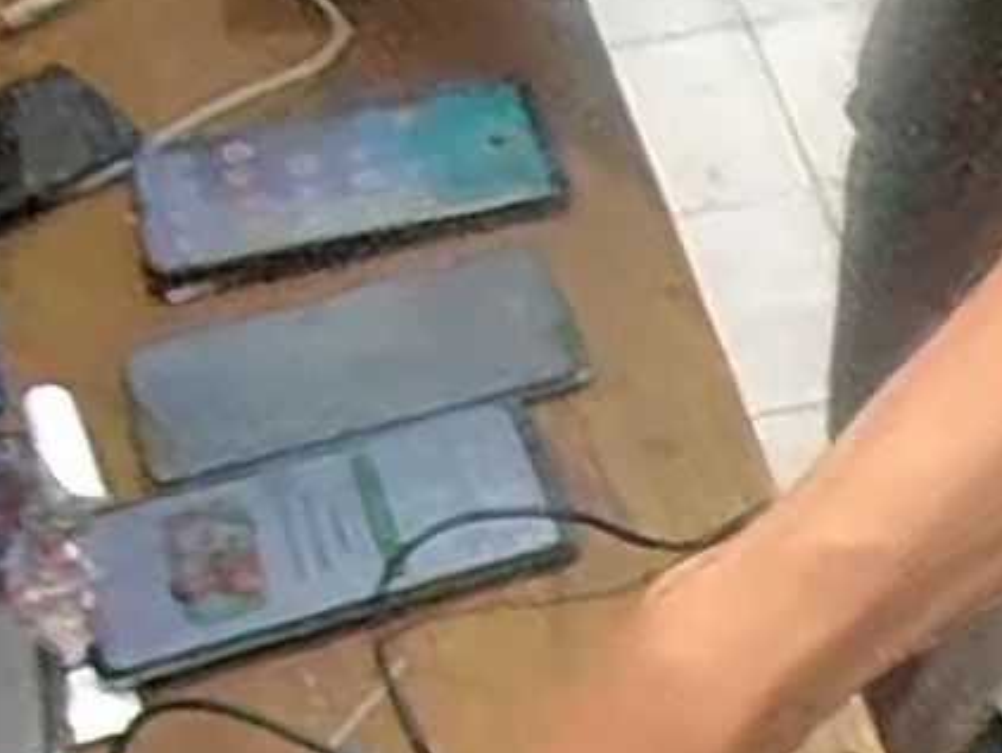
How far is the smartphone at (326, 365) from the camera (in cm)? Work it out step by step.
Opposite edges: (132, 417), (570, 310)
Real size across the view ≈ 17.2 cm
Size in pixels = √((570 − 132)² + (417 − 310)²) = 451 px
Focal length ≈ 1790 px
Distance from the camera = focal length × real size / size in pixels = 1790 × 17.2 / 451 = 68.3 cm
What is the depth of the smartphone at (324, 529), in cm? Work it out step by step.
Opposite edges: (92, 611), (546, 476)
Real size across the view ≈ 16.4 cm
Size in pixels = √((546 − 92)² + (611 − 476)²) = 474 px
Distance from the camera = focal length × real size / size in pixels = 1790 × 16.4 / 474 = 61.9 cm
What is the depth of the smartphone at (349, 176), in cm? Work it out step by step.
Opposite edges: (136, 228), (545, 134)
Real size across the view ≈ 17.5 cm
Size in pixels = √((545 − 136)² + (228 − 134)²) = 420 px
Distance from the camera = focal length × real size / size in pixels = 1790 × 17.5 / 420 = 74.6 cm
